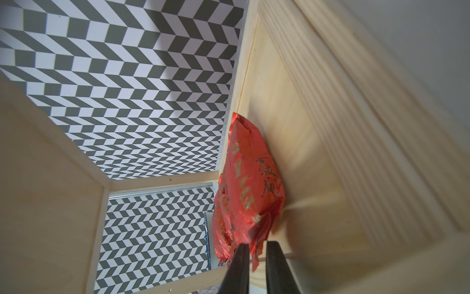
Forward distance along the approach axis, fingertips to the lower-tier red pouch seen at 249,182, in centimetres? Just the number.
1.9
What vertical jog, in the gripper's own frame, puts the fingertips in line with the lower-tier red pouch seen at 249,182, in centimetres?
up: 2.8
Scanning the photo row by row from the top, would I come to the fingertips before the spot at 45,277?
yes
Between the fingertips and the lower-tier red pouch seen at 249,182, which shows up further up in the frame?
the lower-tier red pouch seen at 249,182
